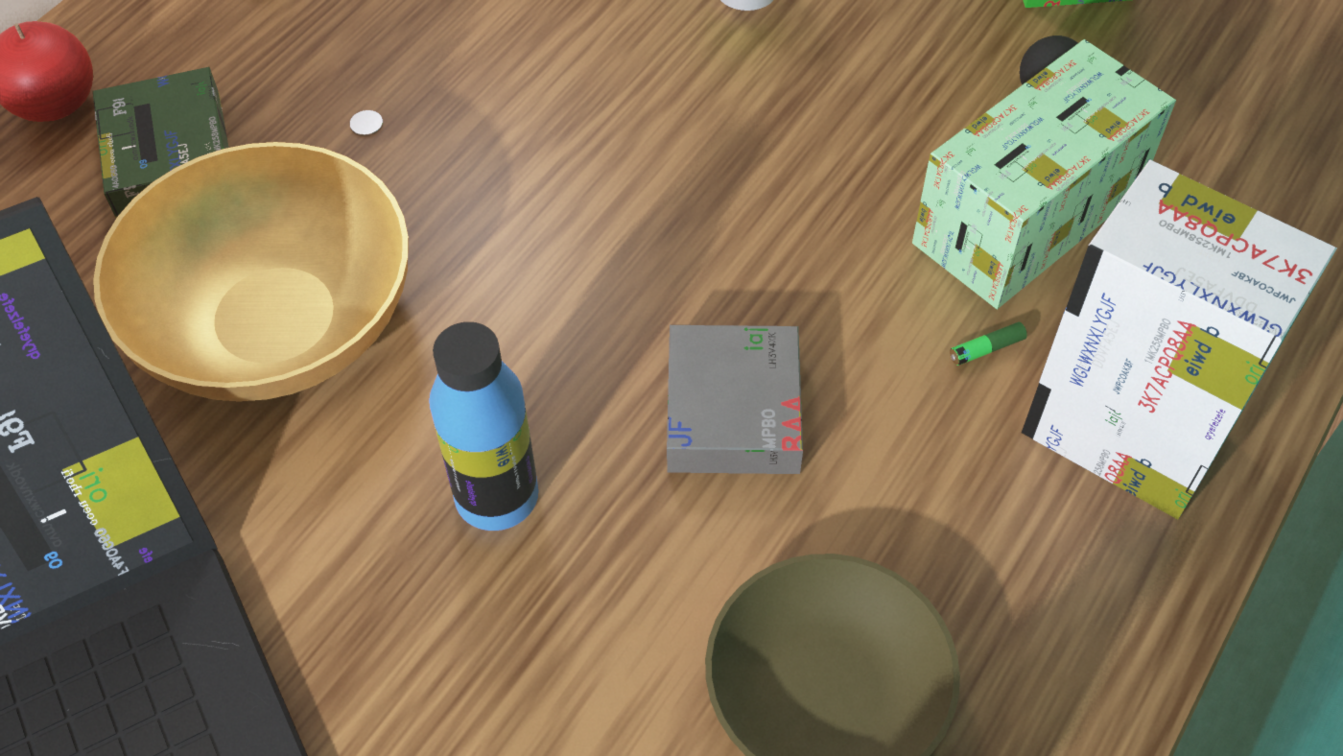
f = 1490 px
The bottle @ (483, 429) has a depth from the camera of seventy centimetres.
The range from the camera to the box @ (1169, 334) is sixty-eight centimetres.
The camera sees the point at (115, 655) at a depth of seventy-two centimetres.
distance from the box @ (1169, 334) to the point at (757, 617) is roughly twenty-four centimetres
